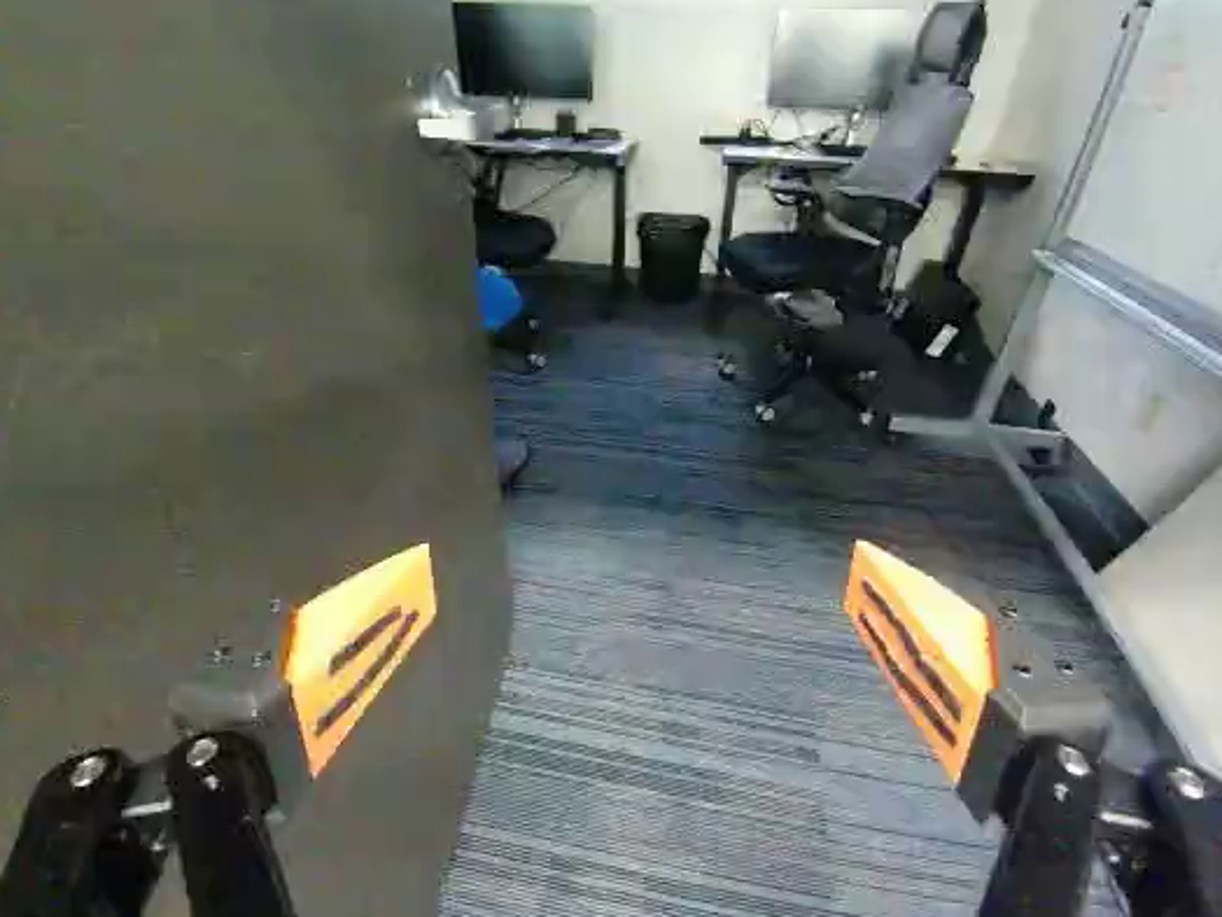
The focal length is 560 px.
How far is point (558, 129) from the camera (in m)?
2.846
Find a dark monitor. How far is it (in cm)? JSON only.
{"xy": [516, 47], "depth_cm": 254.8}
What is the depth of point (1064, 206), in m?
1.462
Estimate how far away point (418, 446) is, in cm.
65.9
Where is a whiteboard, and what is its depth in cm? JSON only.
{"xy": [1220, 180], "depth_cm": 99.9}
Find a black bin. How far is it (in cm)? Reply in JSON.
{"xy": [670, 239], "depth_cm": 284.3}
